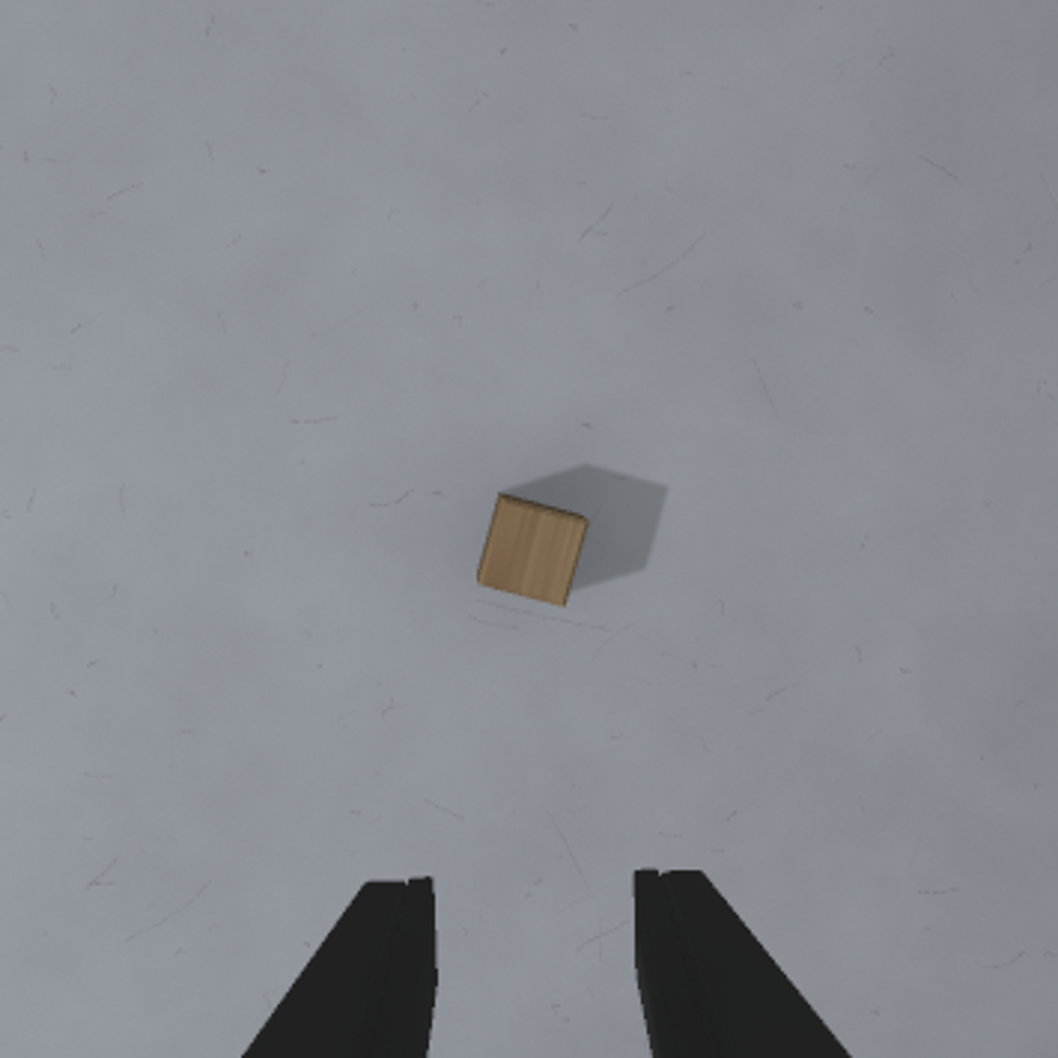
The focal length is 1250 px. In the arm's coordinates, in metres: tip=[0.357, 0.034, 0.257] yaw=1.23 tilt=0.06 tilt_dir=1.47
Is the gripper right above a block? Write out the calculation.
Block: pixel (531, 549)
Spot straight below the gripper: (473, 559)
Offset right in the picture ≈ 0.017 m
Offset up in the picture ≈ 0.005 m
Picture right, in the arm's axes = (cos(yaw), sin(yaw)) = (cos(1.23), sin(1.23)) = (0.334, 0.942)
Picture up, in the arm's axes = (-sin(yaw), cos(yaw)) = (-0.942, 0.334)
Move = offset right × picture right + offset up × picture up = 0.017 × (0.334, 0.942) + 0.005 × (-0.942, 0.334) = (0.001, 0.018) m
New position = tip + move = (0.357, 0.034) + (0.001, 0.018) = (0.358, 0.052) m
Length of the move = √(0.001² + 0.018²) = 0.018 m
Lined up (within 0.02 m)? 0.018 < 0.02, so yes
